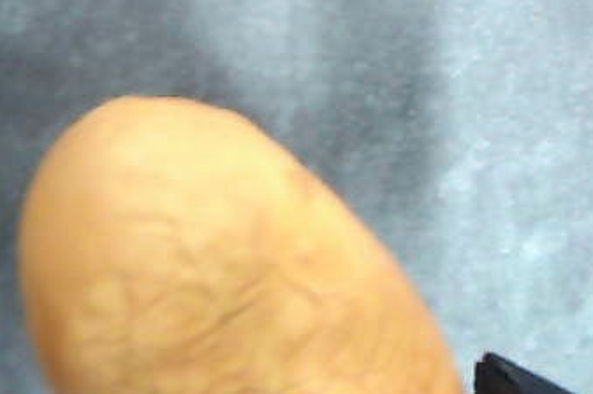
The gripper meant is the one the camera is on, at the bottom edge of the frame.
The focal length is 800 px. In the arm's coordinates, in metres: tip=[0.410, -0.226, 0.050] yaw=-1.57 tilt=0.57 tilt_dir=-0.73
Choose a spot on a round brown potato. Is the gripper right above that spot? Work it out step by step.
Round brown potato: at (240, 352)
Where the gripper would land: (208, 384)
Offset right in the picture ≈ -0.006 m, after correcting for the viewing angle (in raw pixels, the point is right of the landing spot)
Offset up in the picture ≈ 0.008 m
Picture right, in the arm's axes = (cos(yaw), sin(yaw)) = (cos(-1.57), sin(-1.57)) = (0.001, -1.000)
Picture up, in the arm's axes = (-sin(yaw), cos(yaw)) = (1.000, 0.001)
Move = offset right × picture right + offset up × picture up = -0.006 × (0.001, -1.000) + 0.008 × (1.000, 0.001) = (0.008, 0.006) m
Goal = tip + move = (0.410, -0.226) + (0.008, 0.006) = (0.418, -0.220) m
Length of the move = √(0.008² + 0.006²) = 0.010 m
Lined up (within 0.02 m)? 0.010 < 0.02, so yes
